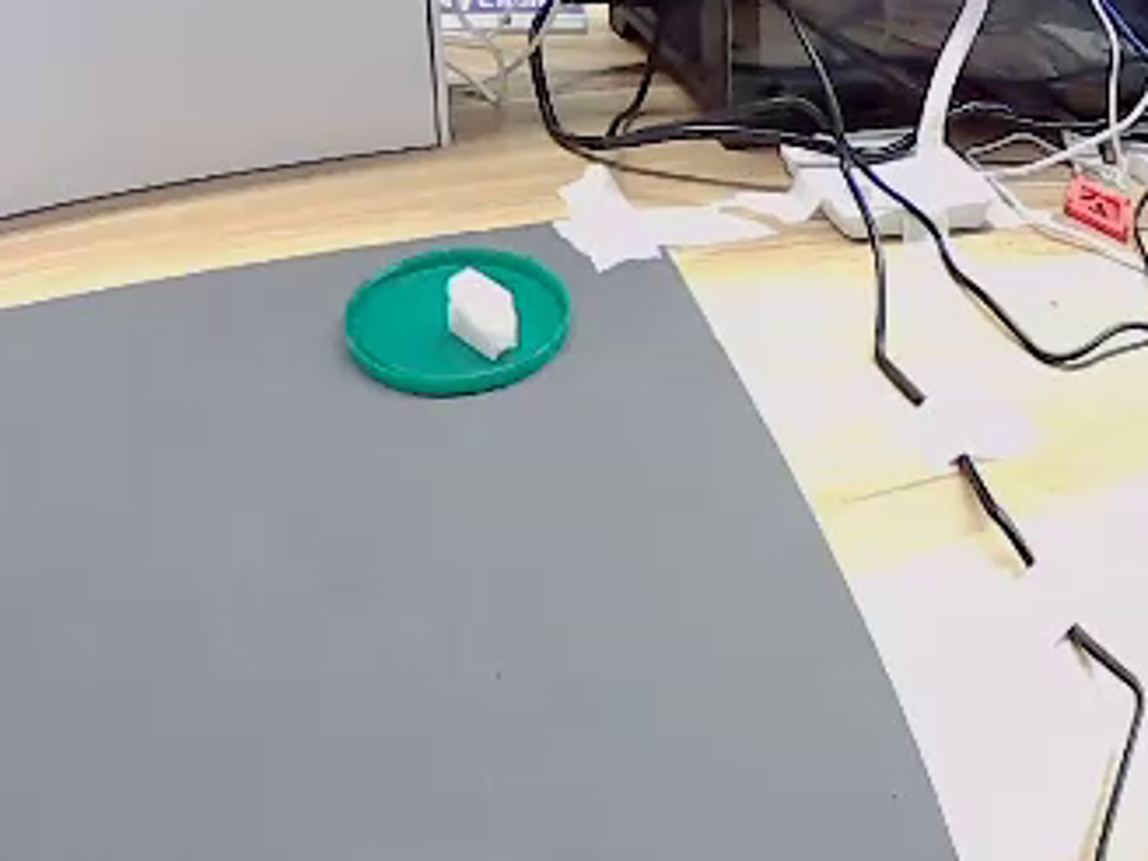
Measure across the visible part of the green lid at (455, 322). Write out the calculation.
Real span ≈ 8.4 cm
Opposite edges: (348, 322), (568, 322)
Apparent span = 568 - 348 = 220 px
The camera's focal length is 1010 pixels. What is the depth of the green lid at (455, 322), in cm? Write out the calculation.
Depth = focal length * real span / apparent span = 1010 * 8.4 / 220 = 38.6 cm
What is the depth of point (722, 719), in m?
0.236
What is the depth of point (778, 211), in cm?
43.7
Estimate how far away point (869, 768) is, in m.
0.213
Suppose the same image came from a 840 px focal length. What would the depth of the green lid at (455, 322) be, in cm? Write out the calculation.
Depth = focal length * real span / apparent span = 840 * 8.4 / 220 = 32.1 cm
